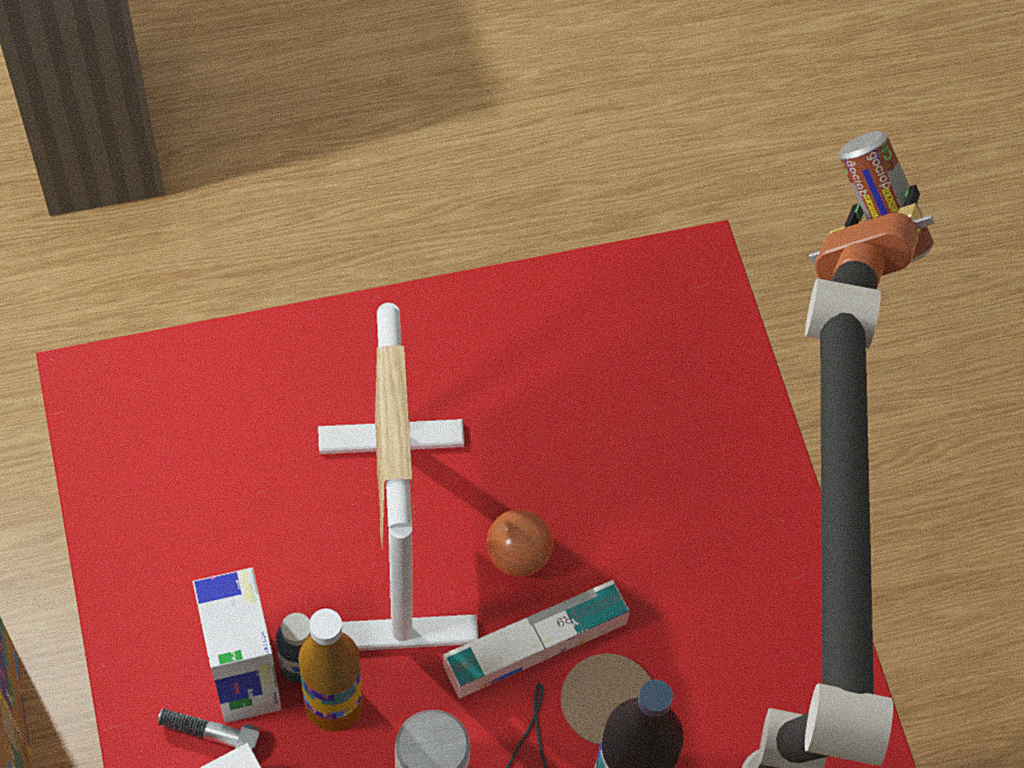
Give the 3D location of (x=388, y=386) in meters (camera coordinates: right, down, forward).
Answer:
(-0.120, 0.002, 2.042)

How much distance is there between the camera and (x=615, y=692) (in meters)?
2.217

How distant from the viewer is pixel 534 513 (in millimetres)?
2251

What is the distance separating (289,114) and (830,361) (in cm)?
187.5

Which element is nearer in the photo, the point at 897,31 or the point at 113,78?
the point at 113,78

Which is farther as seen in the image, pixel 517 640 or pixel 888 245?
pixel 517 640

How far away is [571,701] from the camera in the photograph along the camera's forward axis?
2.211 meters

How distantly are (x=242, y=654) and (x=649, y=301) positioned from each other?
2.233ft

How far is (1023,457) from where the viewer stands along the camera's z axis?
131.76 inches

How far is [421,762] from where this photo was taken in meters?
2.064

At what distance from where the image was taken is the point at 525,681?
87.52 inches

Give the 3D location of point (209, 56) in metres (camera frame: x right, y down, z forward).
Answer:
(-0.522, -0.566, 3.642)

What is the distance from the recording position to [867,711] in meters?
1.657

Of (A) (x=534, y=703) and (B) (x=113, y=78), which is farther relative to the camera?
(B) (x=113, y=78)

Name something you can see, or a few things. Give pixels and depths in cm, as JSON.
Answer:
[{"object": "bottle", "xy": [643, 731], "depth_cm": 195.1}, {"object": "ball", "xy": [519, 542], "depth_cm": 222.2}]

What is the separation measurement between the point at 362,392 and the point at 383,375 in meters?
0.328

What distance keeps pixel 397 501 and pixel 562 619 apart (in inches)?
12.23

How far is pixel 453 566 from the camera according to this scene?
2.280 metres
